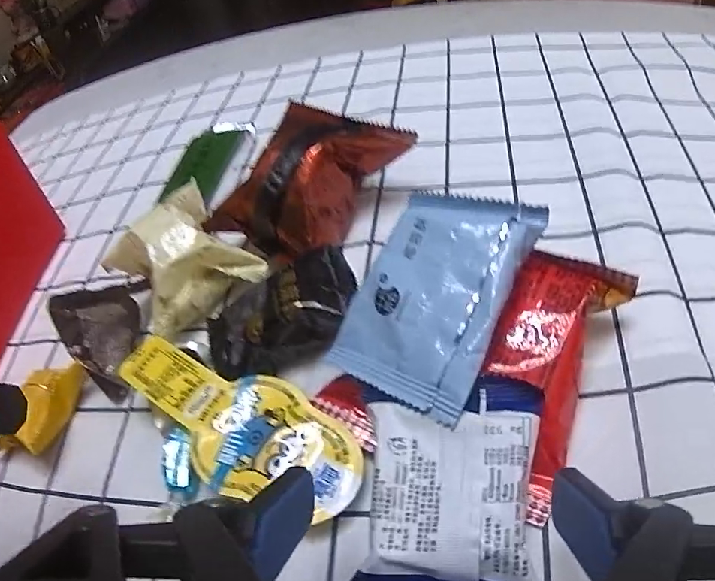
[request] Depth of point column 190, row 139 from the viewer? Tell me briefly.
[reply] Roughly 432 mm.
[request] what depth is point column 143, row 188 at
Tell me briefly.
[reply] About 399 mm.
[request] Point column 412, row 393 closer than 460 mm to the lens?
[reply] Yes
[request] What's the depth to point column 507, row 28? Answer in a sentence.
[reply] I'd estimate 464 mm.
[request] Quick one: depth of point column 523, row 90? Answer in a sentence.
[reply] I'd say 378 mm.
